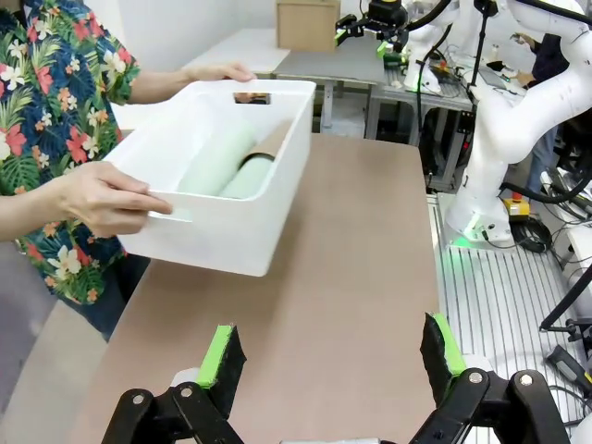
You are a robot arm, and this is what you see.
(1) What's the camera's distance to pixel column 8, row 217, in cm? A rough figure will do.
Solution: Around 34 centimeters.
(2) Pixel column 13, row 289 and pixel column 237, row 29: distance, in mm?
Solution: Just about 3067 millimeters.
